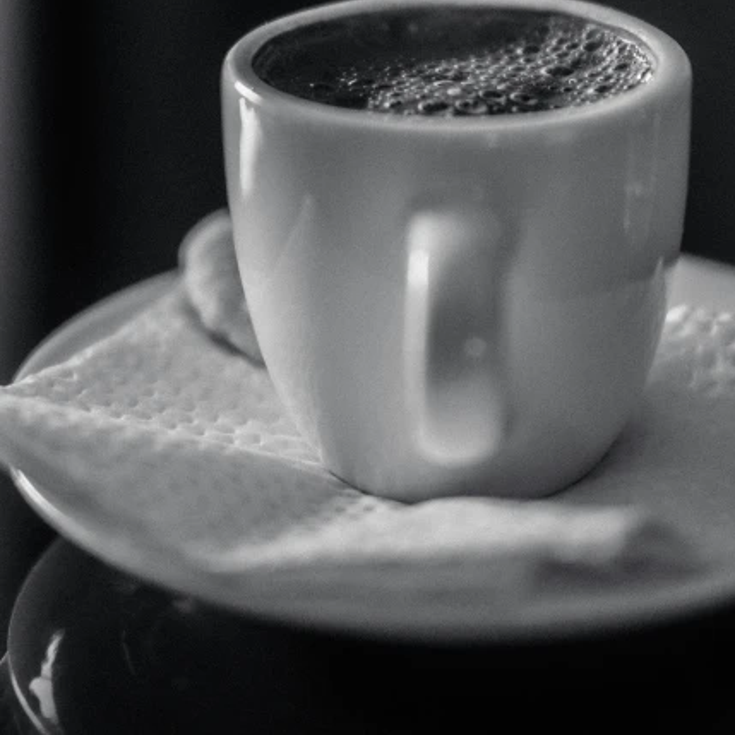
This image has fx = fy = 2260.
Between the cup rim located at (458, 125) and the cup handle located at (456, 333), the distance is 27 millimetres.
Comparing how far the cup rim located at (458, 125) and pixel (173, 199) are from the camera, the farther is pixel (173, 199).
The white ceramic cup appears at a camera distance of 297 millimetres.
The picture puts the cup handle at a depth of 298 millimetres.
Looking at pixel (122, 173) and pixel (480, 194), the camera sits closer to pixel (480, 194).
